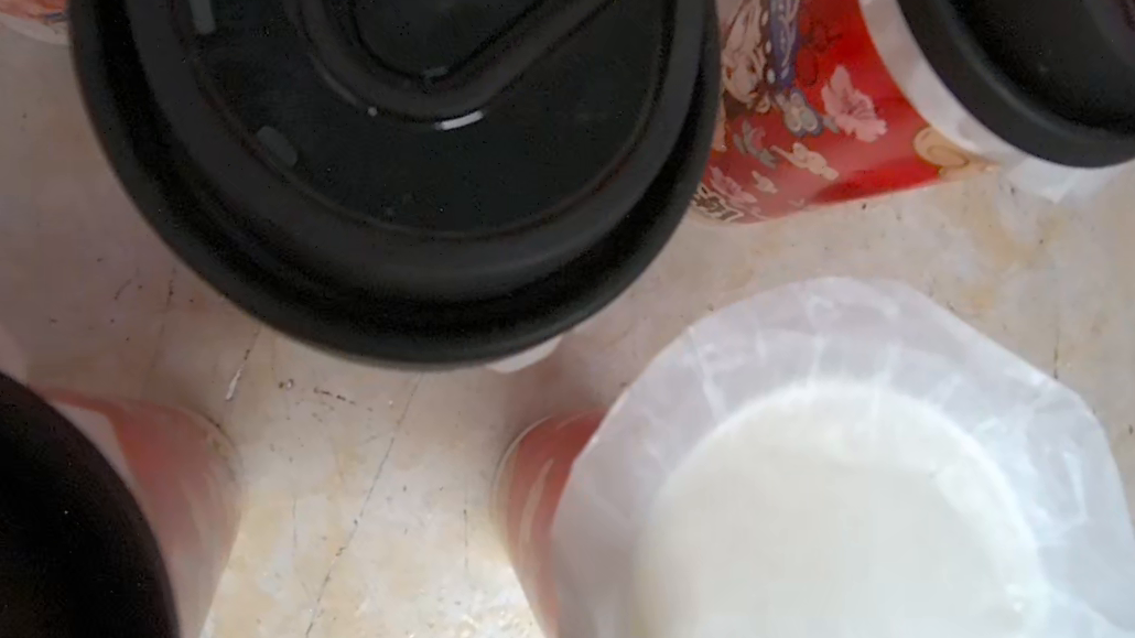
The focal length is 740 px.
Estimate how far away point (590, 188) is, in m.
0.098
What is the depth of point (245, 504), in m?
0.243
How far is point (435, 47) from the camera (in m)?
0.095
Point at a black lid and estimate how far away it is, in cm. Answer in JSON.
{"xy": [408, 119], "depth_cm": 9.1}
